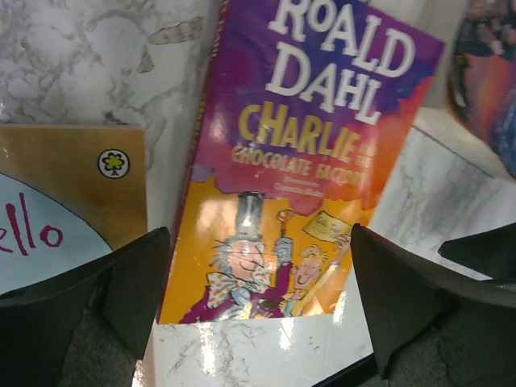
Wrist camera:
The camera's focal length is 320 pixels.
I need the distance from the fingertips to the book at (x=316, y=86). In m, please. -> 0.084 m.
